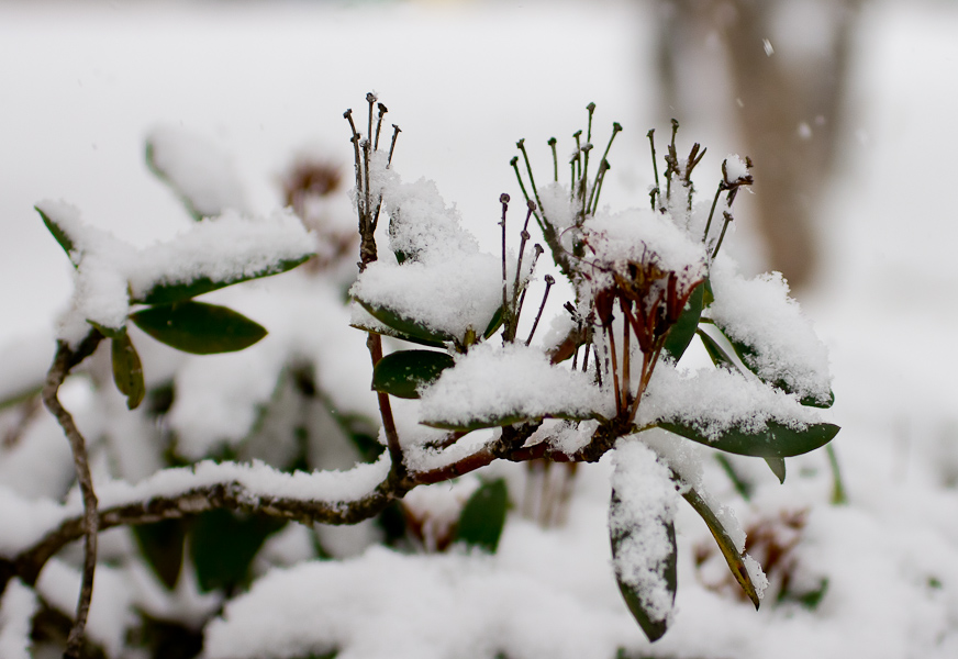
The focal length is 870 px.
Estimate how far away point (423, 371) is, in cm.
37.4
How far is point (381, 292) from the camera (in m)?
0.363
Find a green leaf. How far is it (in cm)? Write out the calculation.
Position in the image: (761, 440)
Edge pixels: (658, 425), (834, 436)
Span in the image = sqrt((834 - 658)^2 + (436 - 425)^2) = 176 px
Real span: about 7.2 cm
Depth = focal length * real span / span in the image = 870 * 7.2 / 176 = 35.6 cm
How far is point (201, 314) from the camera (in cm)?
47.0
